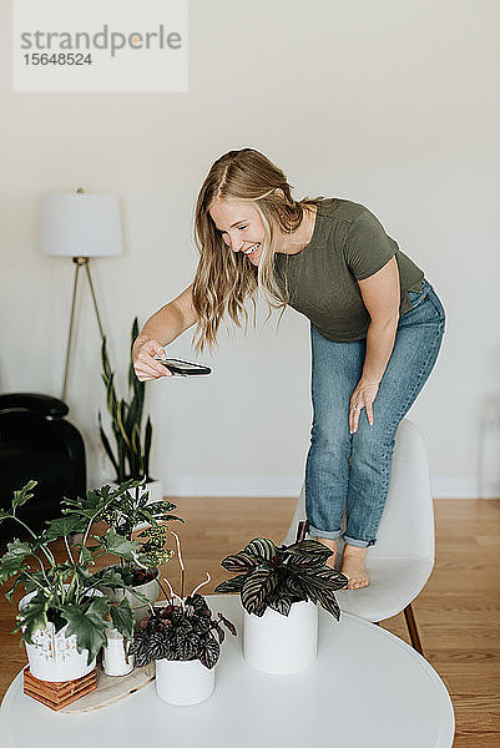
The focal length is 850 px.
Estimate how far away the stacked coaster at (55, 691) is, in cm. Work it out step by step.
Endpoints: (23, 685), (96, 688)
Physical size ~ 12.0 cm
Size in the image = sqrt((96 - 23)**2 + (688 - 685)**2) = 73 px
Depth = focal length * physical size / size in the image = 850 * 12.0 / 73 = 139.7 cm
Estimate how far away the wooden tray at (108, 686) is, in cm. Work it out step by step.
Endpoints: (62, 710), (155, 670)
Physical size ~ 17.1 cm
Size in the image = sqrt((155 - 62)**2 + (710 - 670)**2) = 101 px
Depth = focal length * physical size / size in the image = 850 * 17.1 / 101 = 143.9 cm
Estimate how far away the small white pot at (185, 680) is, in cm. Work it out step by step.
Endpoints: (155, 683), (215, 683)
Physical size ~ 9.9 cm
Size in the image = 215 - 155 = 60 px
Depth = focal length * physical size / size in the image = 850 * 9.9 / 60 = 140.2 cm
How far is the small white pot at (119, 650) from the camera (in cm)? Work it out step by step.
Endpoints: (115, 629), (115, 677)
Physical size ~ 8.2 cm
Size in the image = 677 - 629 = 48 px
Depth = focal length * physical size / size in the image = 850 * 8.2 / 48 = 145.2 cm
